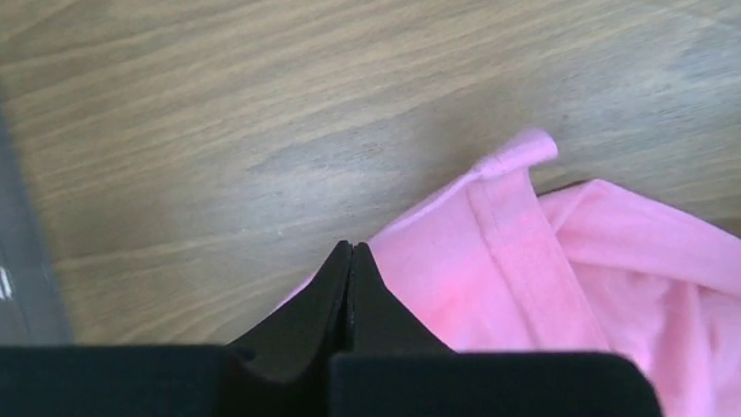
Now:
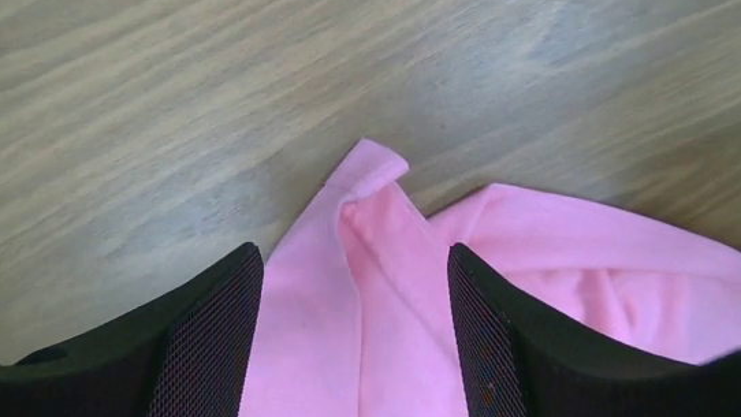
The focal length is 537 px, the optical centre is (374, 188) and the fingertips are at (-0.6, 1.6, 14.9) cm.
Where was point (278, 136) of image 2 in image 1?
[414, 96]
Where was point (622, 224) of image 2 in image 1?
[727, 248]
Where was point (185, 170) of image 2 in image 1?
[329, 109]
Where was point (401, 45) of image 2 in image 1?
[542, 36]
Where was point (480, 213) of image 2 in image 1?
[577, 205]
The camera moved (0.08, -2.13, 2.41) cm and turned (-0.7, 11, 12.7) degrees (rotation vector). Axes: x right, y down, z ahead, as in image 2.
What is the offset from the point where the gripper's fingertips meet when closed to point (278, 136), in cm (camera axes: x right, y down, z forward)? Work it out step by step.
In image 1: (414, 96)
Lens distortion: small
With the camera's turn undone = (414, 96) rotated by (0.7, -11, -12.7) degrees = (289, 93)
Parallax in y = 93 - 136 = -43 px
Pixels from centre = 93 - 188 = -95 px
Depth = (focal length * move down - pixels from centre * move ahead) / parallax = (537 * (-2.13) - (-95) * 2.41) / (-43) = (-1143.81 - (-228.95)) / (-43) = -914.86 / (-43) = 21.3 cm
Right of the camera = (x - centre x) * depth / focal length = (278 - 374) * 21.3 / 537 = -3.8 cm
Down from the camera = (y - centre y) * depth / focal length = (136 - 188) * 21.3 / 537 = -2.1 cm
From the fingertips = (right, down, depth) - fingertips = (-3.8, -2.1, 21.3) - (-0.6, 1.6, 14.9) = (-3.2, -3.7, 6.4) cm
Would closing now pinch that exact spot? no
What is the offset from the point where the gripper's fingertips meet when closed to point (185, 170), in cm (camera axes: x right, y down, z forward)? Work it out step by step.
In image 1: (329, 109)
Lens distortion: small
With the camera's turn undone = (329, 109) rotated by (0.7, -11, -12.7) degrees = (205, 123)
Parallax in y = 123 - 170 = -47 px
Pixels from centre = 123 - 188 = -65 px
Depth = (focal length * move down - pixels from centre * move ahead) / parallax = (537 * (-2.13) - (-65) * 2.41) / (-47) = (-1143.81 - (-156.65)) / (-47) = -987.16 / (-47) = 21.0 cm
Right of the camera = (x - centre x) * depth / focal length = (185 - 374) * 21.0 / 537 = -7.4 cm
Down from the camera = (y - centre y) * depth / focal length = (170 - 188) * 21.0 / 537 = -0.7 cm
From the fingertips = (right, down, depth) - fingertips = (-7.4, -0.7, 21.0) - (-0.6, 1.6, 14.9) = (-6.8, -2.3, 6.1) cm
Would closing now pinch that exact spot? no
